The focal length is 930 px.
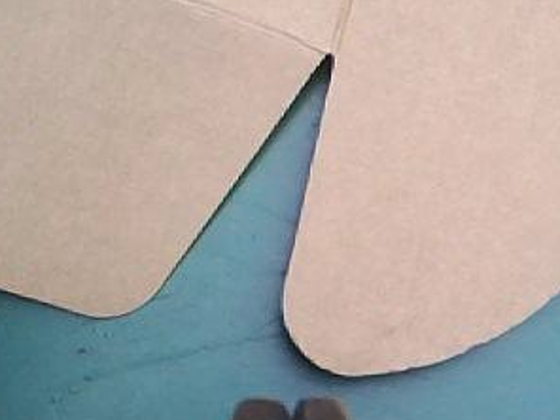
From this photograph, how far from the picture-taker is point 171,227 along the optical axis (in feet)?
0.869

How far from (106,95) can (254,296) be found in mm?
71

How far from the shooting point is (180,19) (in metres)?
0.267

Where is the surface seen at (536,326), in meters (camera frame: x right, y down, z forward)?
(0.075, 0.034, 0.274)

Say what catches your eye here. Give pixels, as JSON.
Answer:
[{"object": "box", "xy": [55, 38]}]

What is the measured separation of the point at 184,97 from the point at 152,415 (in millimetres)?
90

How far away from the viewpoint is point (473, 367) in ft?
0.885

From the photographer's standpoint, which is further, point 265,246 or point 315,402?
point 265,246

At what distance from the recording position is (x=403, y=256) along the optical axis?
0.265m

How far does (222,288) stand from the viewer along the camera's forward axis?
27.0cm

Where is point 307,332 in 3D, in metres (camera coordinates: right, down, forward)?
(0.008, 0.034, 0.260)

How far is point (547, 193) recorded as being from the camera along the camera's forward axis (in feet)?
0.897

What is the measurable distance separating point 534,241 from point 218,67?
0.341 ft

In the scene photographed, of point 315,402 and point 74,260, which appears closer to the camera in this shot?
point 315,402

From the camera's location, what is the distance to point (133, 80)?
263mm

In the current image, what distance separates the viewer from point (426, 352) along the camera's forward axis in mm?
261
